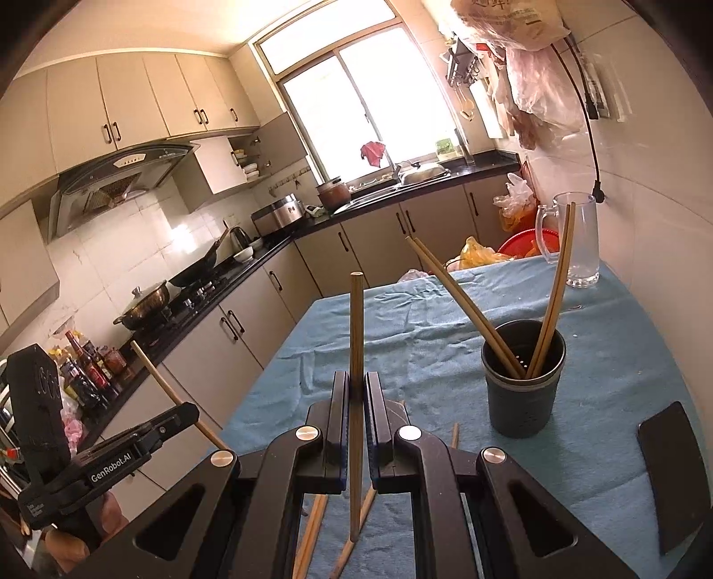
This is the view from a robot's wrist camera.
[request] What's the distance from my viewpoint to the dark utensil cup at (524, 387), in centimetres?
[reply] 18.2 cm
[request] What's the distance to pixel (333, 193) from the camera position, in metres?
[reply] 1.808 m
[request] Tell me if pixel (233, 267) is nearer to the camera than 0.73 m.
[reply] no
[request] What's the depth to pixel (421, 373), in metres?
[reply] 0.369 m
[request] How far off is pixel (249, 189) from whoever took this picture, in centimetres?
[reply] 214.3 cm
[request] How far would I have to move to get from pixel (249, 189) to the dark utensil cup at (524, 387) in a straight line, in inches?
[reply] 97.8 in
